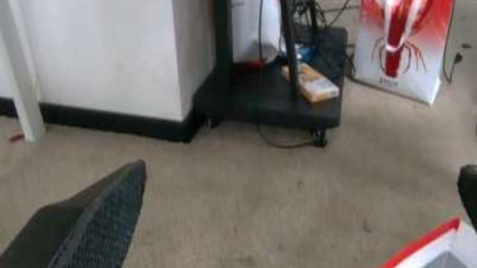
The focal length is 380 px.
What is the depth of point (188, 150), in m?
1.031
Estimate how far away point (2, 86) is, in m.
1.130
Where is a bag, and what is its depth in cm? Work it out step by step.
Location: (407, 0)
Opposite edges: (358, 22), (446, 38)
Size in the image = √((446 - 358)² + (38 - 22)²) = 89 px
Real size ≈ 27.9 cm
Distance = focal length · real size / size in the image = 380 · 27.9 / 89 = 119.1 cm
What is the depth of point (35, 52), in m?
1.054
